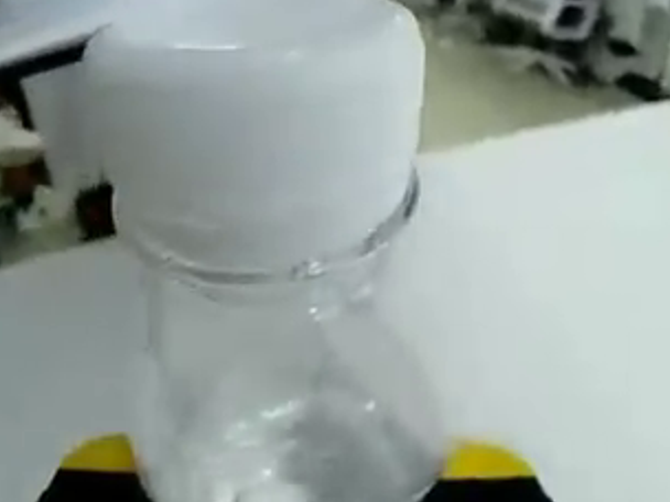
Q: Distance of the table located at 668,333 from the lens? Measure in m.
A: 0.23 meters
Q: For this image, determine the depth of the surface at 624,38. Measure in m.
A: 2.45 meters
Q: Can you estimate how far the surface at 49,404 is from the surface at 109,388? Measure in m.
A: 0.03 meters
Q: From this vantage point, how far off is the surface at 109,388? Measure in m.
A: 0.20 meters
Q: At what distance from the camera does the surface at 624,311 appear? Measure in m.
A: 0.24 meters
